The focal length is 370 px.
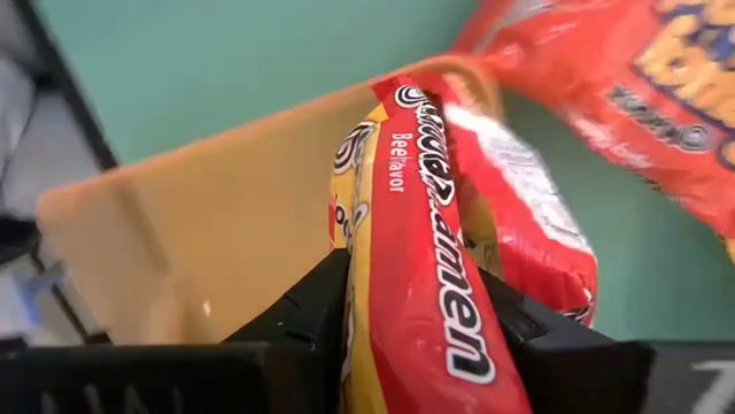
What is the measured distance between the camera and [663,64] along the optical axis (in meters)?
0.14

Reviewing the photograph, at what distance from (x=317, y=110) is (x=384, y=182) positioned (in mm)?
146

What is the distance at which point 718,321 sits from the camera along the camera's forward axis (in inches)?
8.14

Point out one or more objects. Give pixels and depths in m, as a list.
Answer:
- red beef packet [442, 243]: 0.072 m

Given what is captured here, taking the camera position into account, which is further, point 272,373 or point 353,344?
point 353,344

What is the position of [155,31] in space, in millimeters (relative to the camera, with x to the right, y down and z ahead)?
(-130, -109, 229)

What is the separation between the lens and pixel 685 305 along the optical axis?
0.21m

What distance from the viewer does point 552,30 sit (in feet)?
0.48

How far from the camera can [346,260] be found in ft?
0.32

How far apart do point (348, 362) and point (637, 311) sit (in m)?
0.22

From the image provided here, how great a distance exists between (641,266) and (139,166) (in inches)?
12.97

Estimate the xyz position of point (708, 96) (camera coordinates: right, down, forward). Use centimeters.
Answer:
(12.9, -4.2, 14.0)

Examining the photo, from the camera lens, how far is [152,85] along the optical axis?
244 mm

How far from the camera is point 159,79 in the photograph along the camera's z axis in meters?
0.24

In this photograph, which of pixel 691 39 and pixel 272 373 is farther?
pixel 691 39

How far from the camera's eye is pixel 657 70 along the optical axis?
14.1 cm

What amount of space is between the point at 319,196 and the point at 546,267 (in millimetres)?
166

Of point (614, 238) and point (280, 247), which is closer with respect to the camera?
point (614, 238)
